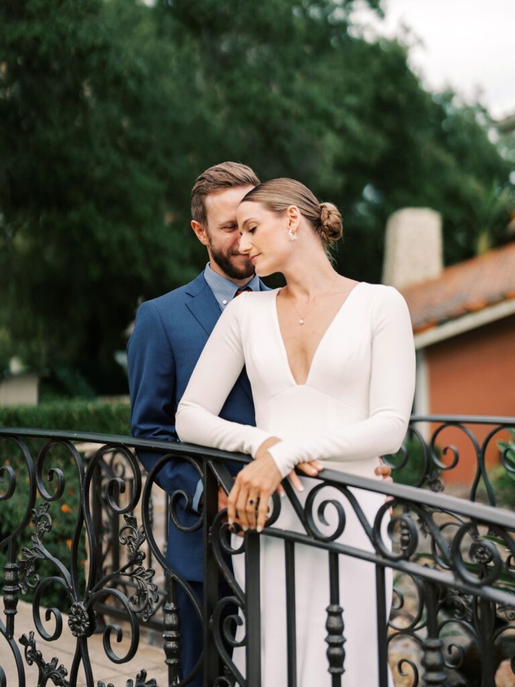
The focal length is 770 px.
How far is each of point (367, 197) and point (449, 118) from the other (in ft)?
14.9

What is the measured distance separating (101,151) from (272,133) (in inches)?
161

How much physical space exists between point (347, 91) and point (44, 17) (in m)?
11.2

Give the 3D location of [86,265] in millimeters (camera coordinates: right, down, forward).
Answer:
(-3284, -1504, 14750)

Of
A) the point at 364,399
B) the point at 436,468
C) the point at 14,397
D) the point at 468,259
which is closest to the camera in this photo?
the point at 364,399

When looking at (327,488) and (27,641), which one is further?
(27,641)

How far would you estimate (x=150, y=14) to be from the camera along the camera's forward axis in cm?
1527

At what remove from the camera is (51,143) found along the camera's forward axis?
39.7ft

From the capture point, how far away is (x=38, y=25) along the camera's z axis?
1070 cm

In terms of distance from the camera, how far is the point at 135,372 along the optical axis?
2666 mm

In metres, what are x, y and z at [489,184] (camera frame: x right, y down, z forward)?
(8.04, -5.52, 26.70)

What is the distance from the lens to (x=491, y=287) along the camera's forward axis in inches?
586

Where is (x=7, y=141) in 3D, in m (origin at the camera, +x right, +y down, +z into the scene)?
(-3.90, -3.15, 12.02)

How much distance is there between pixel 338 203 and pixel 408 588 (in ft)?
60.3

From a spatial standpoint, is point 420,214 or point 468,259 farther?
point 468,259

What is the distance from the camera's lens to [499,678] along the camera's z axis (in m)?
4.62

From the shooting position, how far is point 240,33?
1527cm

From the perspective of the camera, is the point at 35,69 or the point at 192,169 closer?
the point at 35,69

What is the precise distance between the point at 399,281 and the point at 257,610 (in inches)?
724

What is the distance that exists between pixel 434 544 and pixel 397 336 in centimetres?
59

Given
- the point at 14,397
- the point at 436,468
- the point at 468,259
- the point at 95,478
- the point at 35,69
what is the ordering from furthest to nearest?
the point at 468,259
the point at 14,397
the point at 35,69
the point at 95,478
the point at 436,468

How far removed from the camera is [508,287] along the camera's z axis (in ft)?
46.5

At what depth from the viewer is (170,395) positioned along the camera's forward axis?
268 cm
